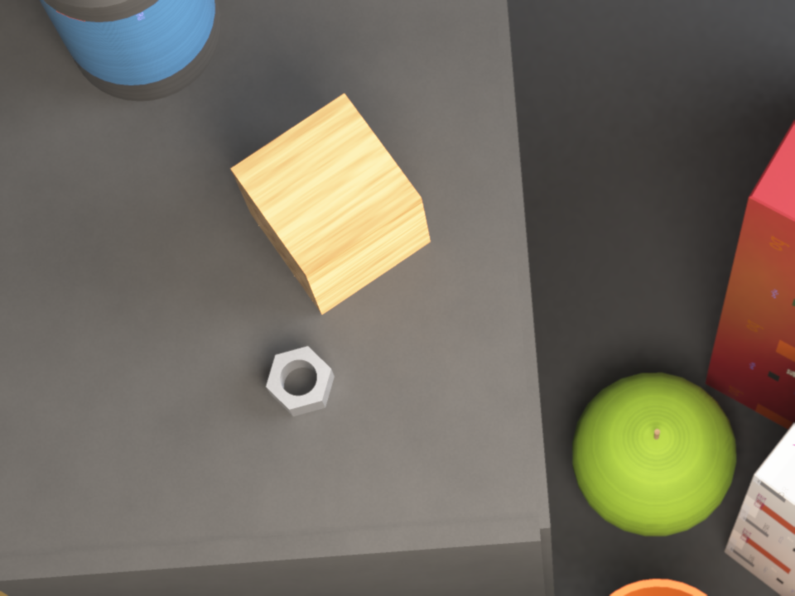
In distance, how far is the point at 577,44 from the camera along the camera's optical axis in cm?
108.8

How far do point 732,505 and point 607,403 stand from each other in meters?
0.09

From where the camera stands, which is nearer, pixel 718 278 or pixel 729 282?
pixel 729 282

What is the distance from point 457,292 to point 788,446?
19.6 cm

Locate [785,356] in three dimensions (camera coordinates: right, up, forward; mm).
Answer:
(168, -25, 919)

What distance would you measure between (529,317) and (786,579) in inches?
12.16

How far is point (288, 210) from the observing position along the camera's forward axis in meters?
0.68

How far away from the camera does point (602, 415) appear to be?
0.97m

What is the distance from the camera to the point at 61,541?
69.9 cm

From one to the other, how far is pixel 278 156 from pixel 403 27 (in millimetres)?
86

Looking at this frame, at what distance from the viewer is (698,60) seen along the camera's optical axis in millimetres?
1081

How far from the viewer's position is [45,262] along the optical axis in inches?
28.64

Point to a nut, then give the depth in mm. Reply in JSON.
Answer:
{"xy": [295, 362], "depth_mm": 703}

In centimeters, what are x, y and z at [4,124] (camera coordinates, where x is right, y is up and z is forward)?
(-13.8, 6.1, 74.4)

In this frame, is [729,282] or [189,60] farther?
[729,282]

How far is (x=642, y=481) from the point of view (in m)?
0.95

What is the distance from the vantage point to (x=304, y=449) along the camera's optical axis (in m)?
0.70

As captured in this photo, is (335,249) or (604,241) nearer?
(335,249)
